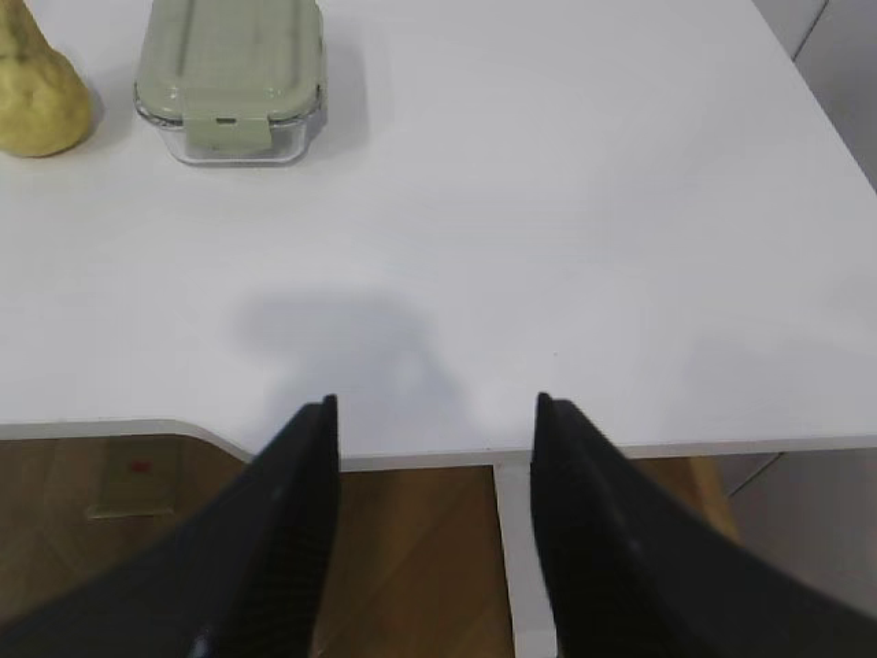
fingertip offset to the lunch box seen at (230, 76) = 11.1 cm to the left, 3.2 cm up and 30.8 cm forward
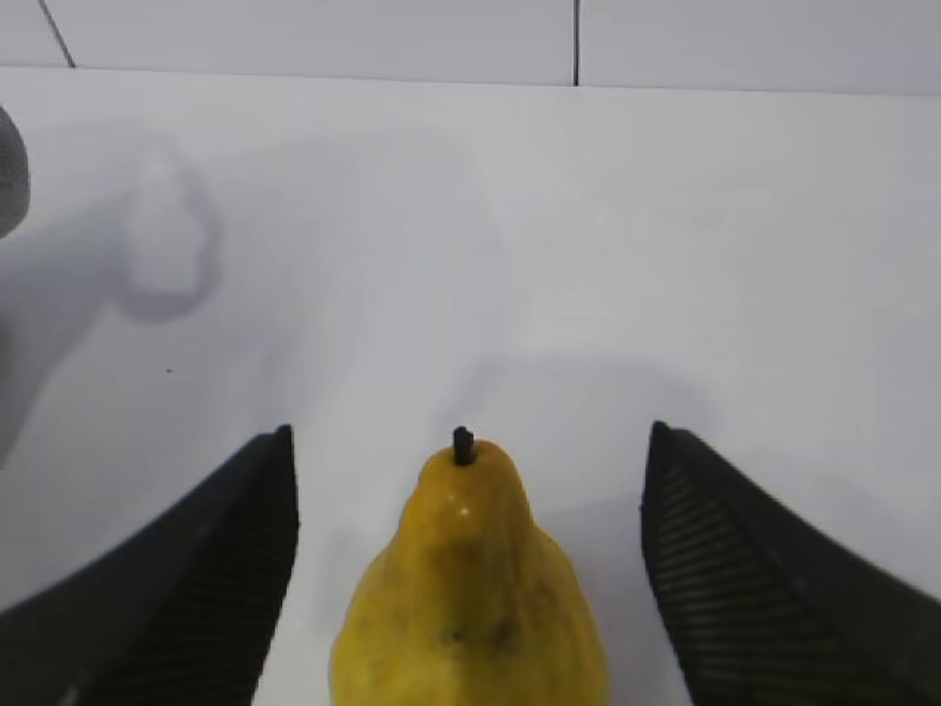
fingertip offset to the pear seen at (471, 603) = 0.1 cm to the right, 4.0 cm down and 1.2 cm forward
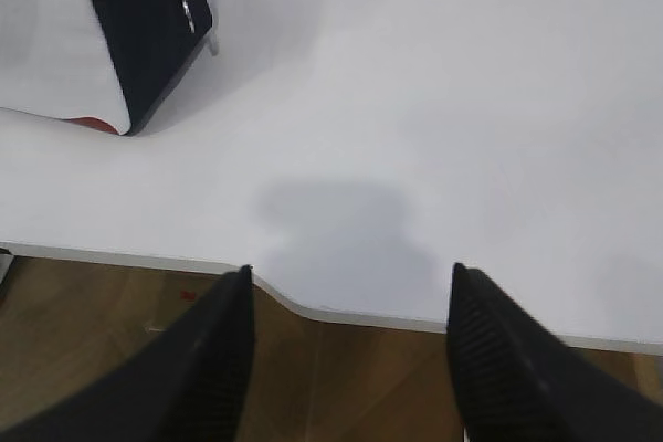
fingertip offset to the lunch bag seen at (122, 23) = 13.8 cm to the left, 2.7 cm up and 25.8 cm forward
